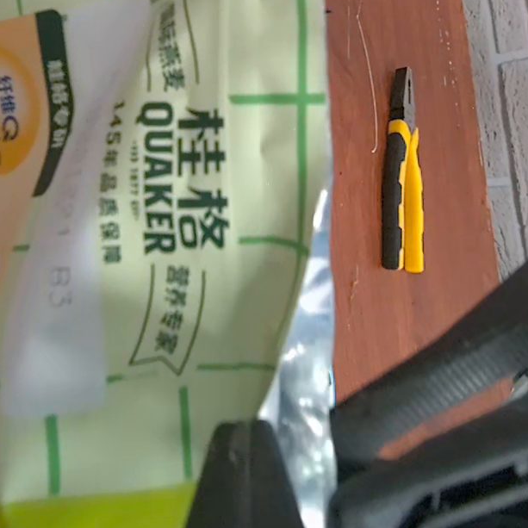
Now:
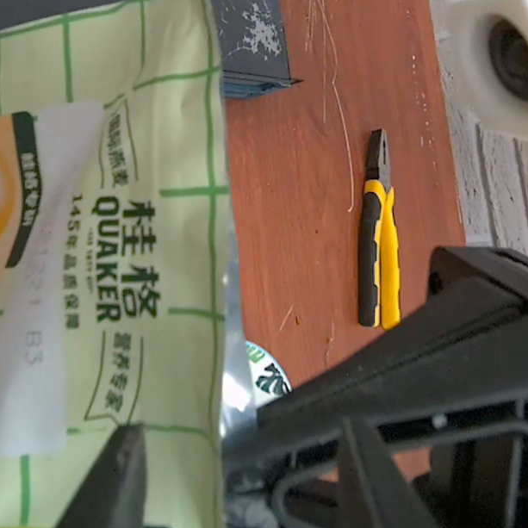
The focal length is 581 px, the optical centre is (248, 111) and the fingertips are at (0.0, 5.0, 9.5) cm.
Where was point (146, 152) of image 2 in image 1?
[211, 47]
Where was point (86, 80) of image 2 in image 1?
out of view
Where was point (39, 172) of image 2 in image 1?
[69, 84]
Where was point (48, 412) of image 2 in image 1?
[82, 359]
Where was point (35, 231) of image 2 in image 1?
[67, 152]
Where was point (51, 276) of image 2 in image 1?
[84, 201]
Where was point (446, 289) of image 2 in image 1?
out of view
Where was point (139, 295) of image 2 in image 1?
[202, 223]
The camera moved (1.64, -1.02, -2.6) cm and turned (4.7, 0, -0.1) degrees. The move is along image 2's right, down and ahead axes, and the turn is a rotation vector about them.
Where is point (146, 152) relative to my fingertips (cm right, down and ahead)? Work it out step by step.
Match in image 1: (211, 47)
Lens distortion: small
With the camera's turn undone = (211, 47) rotated by (-4.7, 0, 0.1) degrees = (211, 95)
Parallax in x = 211 - 146 = 65 px
Pixels from centre = 211 - 248 = -37 px
Depth = (focal length * move right - pixels from centre * move ahead) / parallax = (581 * 1.64 - (-37) * (-2.6)) / 65 = (952.84 - 96.2) / 65 = 856.64 / 65 = 13.2 cm
Right of the camera = (x - centre x) * depth / focal length = (146 - 248) * 13.2 / 581 = -2.3 cm
Down from the camera = (y - centre y) * depth / focal length = (152 - 111) * 13.2 / 581 = 0.9 cm
From the fingertips = (right, down, depth) - fingertips = (-2.3, 0.9, 13.2) - (0.0, 5.0, 9.5) = (-2.3, -4.1, 3.7) cm
Would the fingertips close on that exact spot? no
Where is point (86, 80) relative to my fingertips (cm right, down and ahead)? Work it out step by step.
Match in image 1: out of view, so can't triangulate
Depth by eye: about 14.7 cm
Right of the camera = (x - centre x) * depth / focal length = (86 - 248) * 14.7 / 581 = -4.1 cm
Down from the camera = (y - centre y) * depth / focal length = (80 - 111) * 14.7 / 581 = -0.8 cm
From the fingertips = (right, down, depth) - fingertips = (-4.1, -0.8, 14.7) - (0.0, 5.0, 9.5) = (-4.1, -5.8, 5.2) cm
Would the fingertips close on that exact spot? no
